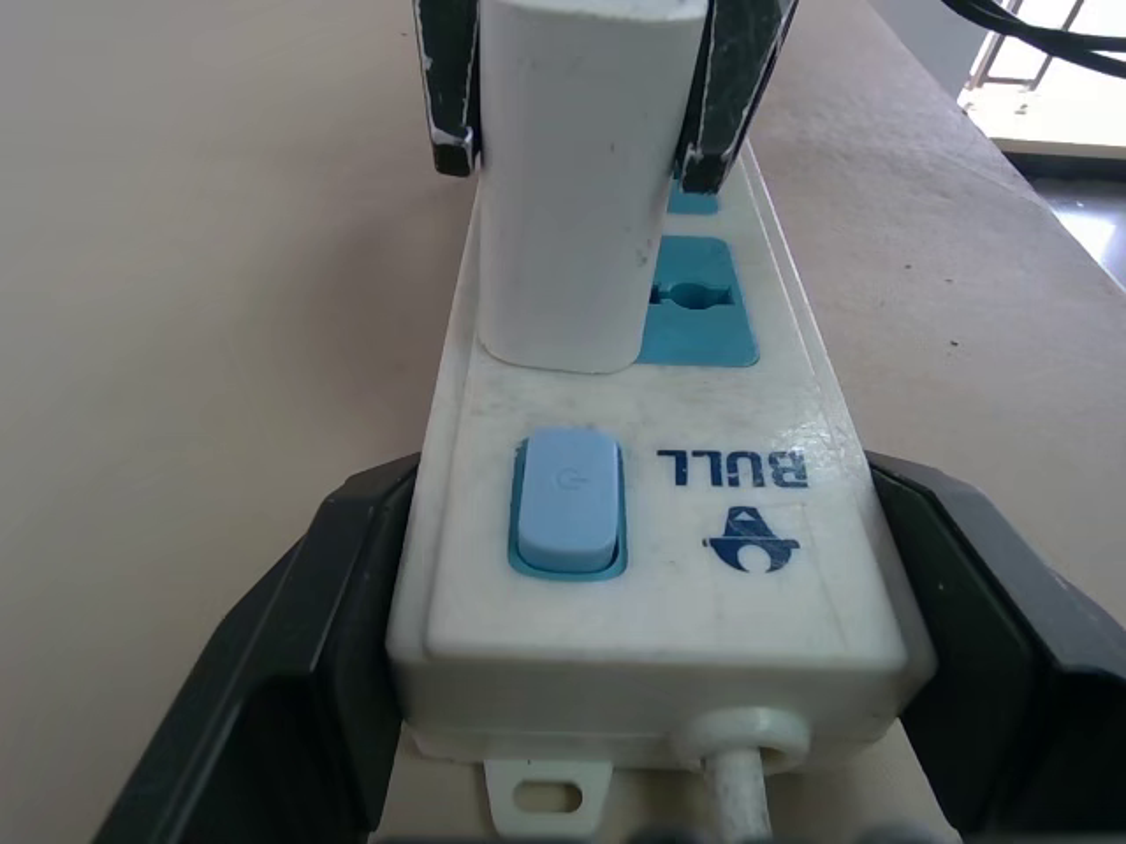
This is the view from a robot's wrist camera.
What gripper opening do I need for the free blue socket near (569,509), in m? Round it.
About 0.01 m.
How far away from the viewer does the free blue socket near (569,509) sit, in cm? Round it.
About 8 cm.
